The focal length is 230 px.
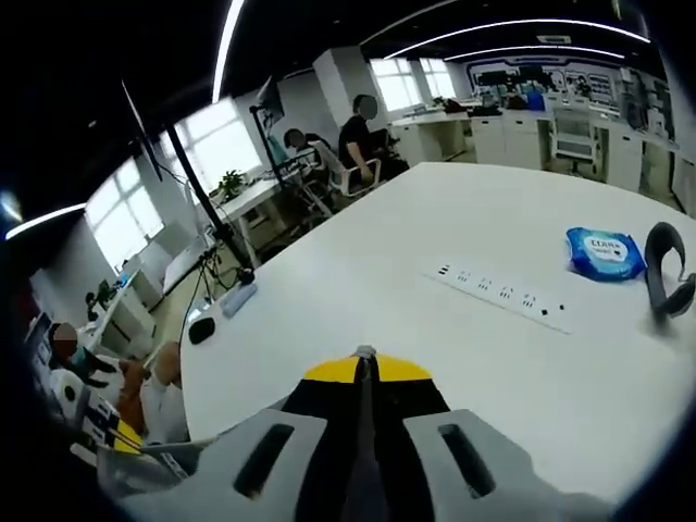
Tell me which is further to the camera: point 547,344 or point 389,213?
point 389,213

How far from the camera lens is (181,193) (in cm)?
326.7

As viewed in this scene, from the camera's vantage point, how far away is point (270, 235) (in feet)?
10.253

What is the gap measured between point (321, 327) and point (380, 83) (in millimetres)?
5721

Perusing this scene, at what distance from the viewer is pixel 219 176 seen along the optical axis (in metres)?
3.650

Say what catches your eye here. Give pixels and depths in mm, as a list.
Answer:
- power strip (504, 296): 306 mm

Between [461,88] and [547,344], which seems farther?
[461,88]

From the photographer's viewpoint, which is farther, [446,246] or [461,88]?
[461,88]

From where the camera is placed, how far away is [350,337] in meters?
0.354

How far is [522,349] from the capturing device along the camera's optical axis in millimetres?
227

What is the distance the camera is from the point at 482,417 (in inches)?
7.25

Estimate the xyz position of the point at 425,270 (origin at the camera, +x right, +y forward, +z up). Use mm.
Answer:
(125, 422, -31)

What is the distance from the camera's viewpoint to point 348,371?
93 mm

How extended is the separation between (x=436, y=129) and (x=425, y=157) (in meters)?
0.501

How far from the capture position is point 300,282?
1.746ft

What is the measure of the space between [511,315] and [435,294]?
0.135 metres

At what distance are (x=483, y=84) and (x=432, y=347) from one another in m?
6.123

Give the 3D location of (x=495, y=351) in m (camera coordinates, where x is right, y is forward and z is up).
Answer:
(0.178, 0.244, -0.129)
